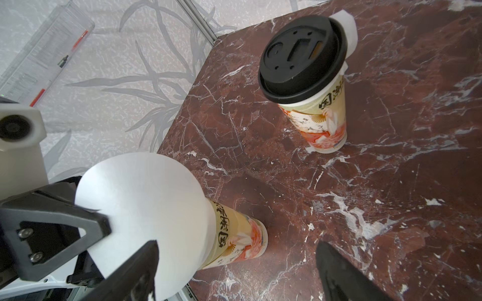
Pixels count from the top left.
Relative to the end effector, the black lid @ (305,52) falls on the right.
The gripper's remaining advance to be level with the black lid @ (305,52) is 4.7 in.
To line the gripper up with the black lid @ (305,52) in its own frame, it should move 2.5 in to the right and 3.7 in up.
